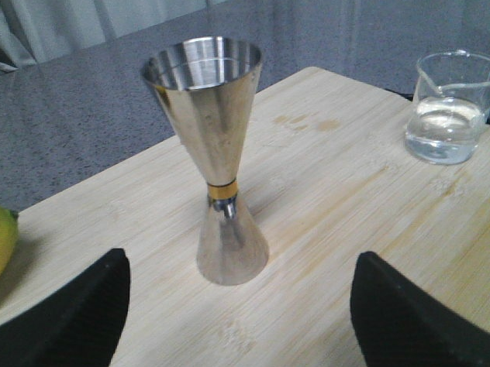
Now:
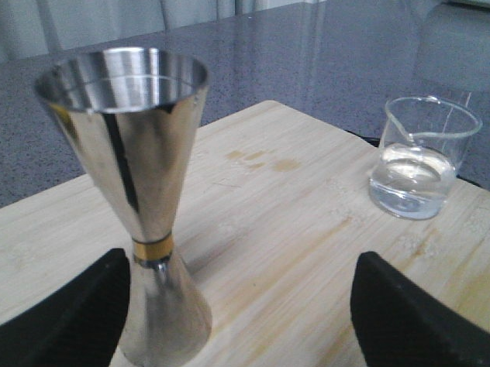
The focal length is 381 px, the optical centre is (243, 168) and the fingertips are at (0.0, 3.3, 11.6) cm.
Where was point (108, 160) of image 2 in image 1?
[193, 123]
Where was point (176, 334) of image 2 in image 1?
[242, 258]
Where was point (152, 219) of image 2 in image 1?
[222, 167]
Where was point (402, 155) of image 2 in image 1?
[435, 107]
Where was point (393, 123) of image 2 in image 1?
[424, 78]
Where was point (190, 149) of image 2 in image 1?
[247, 112]
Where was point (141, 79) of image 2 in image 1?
[210, 61]
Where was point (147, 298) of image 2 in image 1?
[220, 229]
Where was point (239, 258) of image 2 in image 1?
[288, 204]
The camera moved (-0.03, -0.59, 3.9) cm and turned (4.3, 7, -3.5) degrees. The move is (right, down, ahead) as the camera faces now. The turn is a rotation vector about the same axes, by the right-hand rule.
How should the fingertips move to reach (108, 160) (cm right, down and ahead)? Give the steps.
Same point in image 1: (193, 123)
Lens distortion: small
Corrected for the turn = (193, 123) rotated by (-4.3, -7, 3.5) degrees = (147, 147)
Parallax in x = 147 - 108 = 39 px
Pixels from centre = 147 - 243 = -96 px
Depth = (focal length * move right - pixels from centre * move ahead) / parallax = (381 * (-0.03) - (-96) * 3.9) / 39 = (-11.43 - (-374.4)) / 39 = 362.97 / 39 = 9.3 cm
Right of the camera = (x - centre x) * depth / focal length = (108 - 243) * 9.3 / 381 = -3.3 cm
Down from the camera = (y - centre y) * depth / focal length = (160 - 168) * 9.3 / 381 = -0.2 cm
From the fingertips = (right, down, depth) - fingertips = (-3.3, -0.2, 9.3) - (0.0, 3.3, 11.6) = (-3.3, -3.5, -2.3) cm
Would closing now pinch that exact spot? no
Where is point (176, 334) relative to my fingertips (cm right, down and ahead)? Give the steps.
Same point in image 1: (242, 258)
Lens distortion: small
Corrected for the turn = (242, 258) rotated by (-4.3, -7, 3.5) degrees = (188, 288)
Parallax in y = 288 - 334 = -46 px
Pixels from centre = 288 - 168 = 120 px
Depth = (focal length * move down - pixels from centre * move ahead) / parallax = (381 * (-0.59) - 120 * 3.9) / (-46) = (-224.79 - 468) / (-46) = -692.79 / (-46) = 15.1 cm
Right of the camera = (x - centre x) * depth / focal length = (176 - 243) * 15.1 / 381 = -2.7 cm
Down from the camera = (y - centre y) * depth / focal length = (334 - 168) * 15.1 / 381 = 6.6 cm
From the fingertips = (right, down, depth) - fingertips = (-2.7, 6.6, 15.1) - (0.0, 3.3, 11.6) = (-2.7, 3.3, 3.5) cm
Would closing now pinch that exact spot? no
